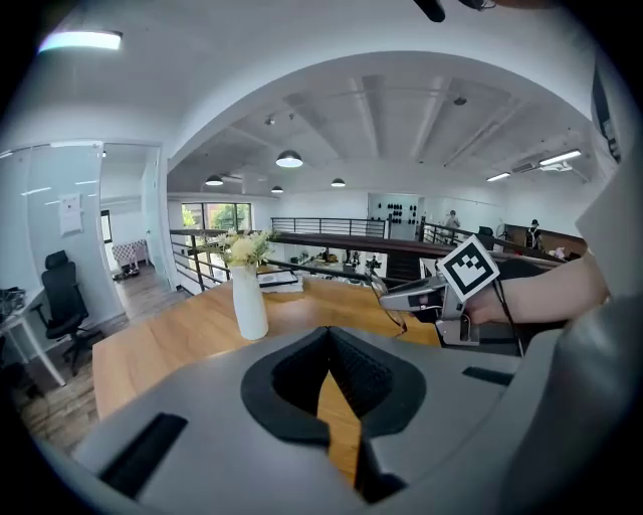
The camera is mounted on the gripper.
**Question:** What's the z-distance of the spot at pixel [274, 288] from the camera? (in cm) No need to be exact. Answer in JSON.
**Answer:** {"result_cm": 72}

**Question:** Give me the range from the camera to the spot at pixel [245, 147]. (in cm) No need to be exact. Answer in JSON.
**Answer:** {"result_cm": 386}

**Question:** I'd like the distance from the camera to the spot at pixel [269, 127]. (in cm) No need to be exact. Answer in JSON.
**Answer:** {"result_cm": 314}

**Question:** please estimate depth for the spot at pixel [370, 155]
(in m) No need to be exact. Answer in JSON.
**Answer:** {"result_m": 5.34}

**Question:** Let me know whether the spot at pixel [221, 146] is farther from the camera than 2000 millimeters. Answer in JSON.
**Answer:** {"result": true}

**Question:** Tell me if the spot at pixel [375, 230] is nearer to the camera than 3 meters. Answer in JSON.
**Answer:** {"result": false}

